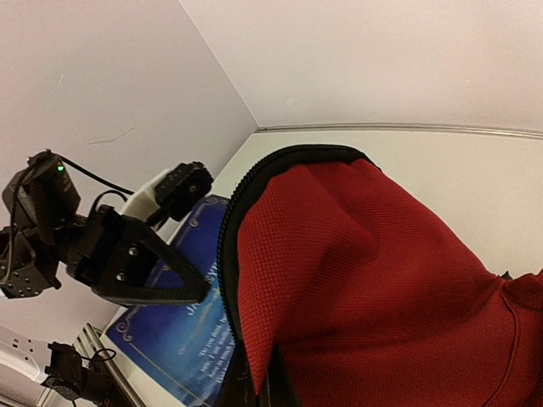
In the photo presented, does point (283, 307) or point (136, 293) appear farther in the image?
point (136, 293)

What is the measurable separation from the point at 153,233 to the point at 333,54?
54.6 cm

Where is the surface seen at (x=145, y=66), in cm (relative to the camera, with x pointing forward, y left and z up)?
(61.1, 28.9, 33.1)

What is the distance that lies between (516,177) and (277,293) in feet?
1.622

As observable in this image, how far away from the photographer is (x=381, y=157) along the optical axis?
0.538m

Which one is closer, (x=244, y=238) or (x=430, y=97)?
(x=244, y=238)

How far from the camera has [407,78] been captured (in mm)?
509

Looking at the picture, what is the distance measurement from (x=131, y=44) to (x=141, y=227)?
22.89 inches

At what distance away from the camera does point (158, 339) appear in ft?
0.537

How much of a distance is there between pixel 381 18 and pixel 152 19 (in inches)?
21.04

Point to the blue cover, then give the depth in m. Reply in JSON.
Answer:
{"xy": [173, 339], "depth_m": 0.162}

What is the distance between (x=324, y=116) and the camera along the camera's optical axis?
72.7 cm

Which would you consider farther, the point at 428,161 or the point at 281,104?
the point at 281,104

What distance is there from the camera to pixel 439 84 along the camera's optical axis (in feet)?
1.554

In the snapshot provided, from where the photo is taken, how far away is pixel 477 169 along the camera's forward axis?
40.7cm

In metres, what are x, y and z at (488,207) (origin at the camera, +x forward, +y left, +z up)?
(0.356, -0.339, -0.005)

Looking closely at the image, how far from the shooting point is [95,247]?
0.617 feet

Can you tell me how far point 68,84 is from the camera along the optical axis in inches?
19.12
